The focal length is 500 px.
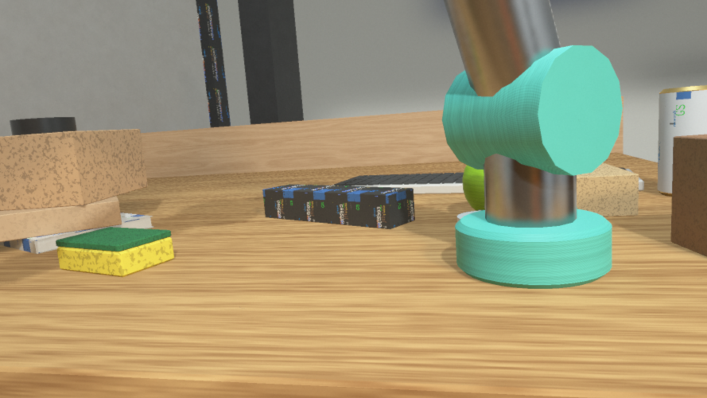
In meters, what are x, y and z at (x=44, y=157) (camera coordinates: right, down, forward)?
(-0.335, -0.045, 0.542)

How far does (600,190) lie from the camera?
492mm

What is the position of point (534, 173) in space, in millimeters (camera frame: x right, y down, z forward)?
(115, -16, 317)

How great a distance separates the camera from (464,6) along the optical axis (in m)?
0.301

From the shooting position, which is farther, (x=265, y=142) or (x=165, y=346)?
(x=265, y=142)

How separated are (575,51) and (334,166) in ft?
3.263

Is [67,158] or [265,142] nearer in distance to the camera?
[67,158]

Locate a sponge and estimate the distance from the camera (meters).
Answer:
(115,251), 0.403 meters

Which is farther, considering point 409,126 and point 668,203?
point 409,126

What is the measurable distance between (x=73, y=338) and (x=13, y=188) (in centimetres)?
34.9

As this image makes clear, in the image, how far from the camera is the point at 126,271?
0.408m

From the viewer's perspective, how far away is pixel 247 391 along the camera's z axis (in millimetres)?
227

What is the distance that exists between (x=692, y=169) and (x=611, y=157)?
745 millimetres

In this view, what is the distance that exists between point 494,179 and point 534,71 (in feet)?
0.246

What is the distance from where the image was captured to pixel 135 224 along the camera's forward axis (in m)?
0.607

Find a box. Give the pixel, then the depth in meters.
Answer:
(341, 204), 0.547 meters

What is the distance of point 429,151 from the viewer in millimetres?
1217

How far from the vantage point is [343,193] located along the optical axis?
1.778ft

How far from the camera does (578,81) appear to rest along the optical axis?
0.982 ft
